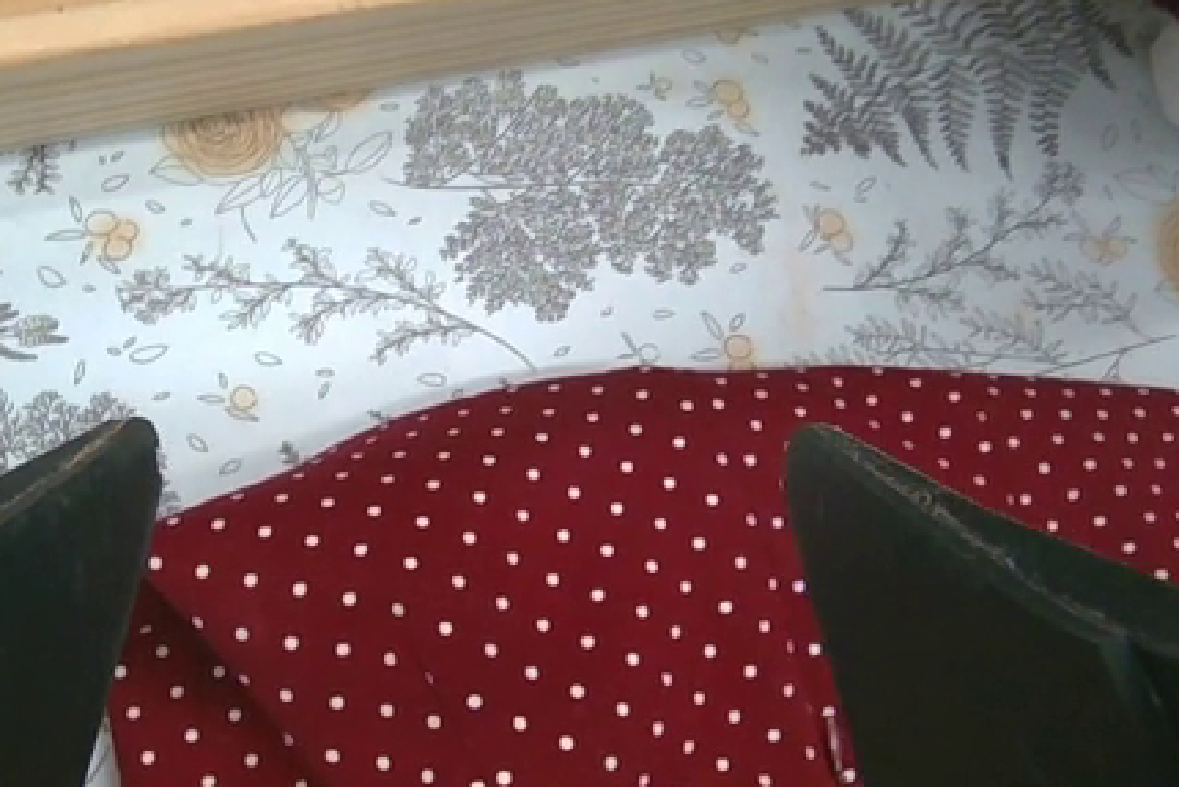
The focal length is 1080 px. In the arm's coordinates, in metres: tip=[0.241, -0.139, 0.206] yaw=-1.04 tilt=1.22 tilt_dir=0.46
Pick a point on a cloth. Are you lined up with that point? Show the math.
Cloth: at (475, 692)
Spot straight below the gripper: (375, 552)
Gap right in the picture ≈ 0.024 m
Gap up in the picture ≈ -0.032 m
Picture right, in the arm's axes = (cos(yaw), sin(yaw)) = (cos(-1.04), sin(-1.04)) = (0.506, -0.862)
Picture up, in the arm's axes = (-sin(yaw), cos(yaw)) = (0.862, 0.506)
Move = gap right × picture right + gap up × picture up = 0.024 × (0.506, -0.862) + (-0.032) × (0.862, 0.506) = (-0.015, -0.037) m
Target = tip + move = (0.241, -0.139) + (-0.015, -0.037) = (0.226, -0.176) m
Distance to move = √((-0.015)² + (-0.037)²) = 0.040 m
Lined up (within 0.02 m)? 0.040 ≥ 0.02, so no
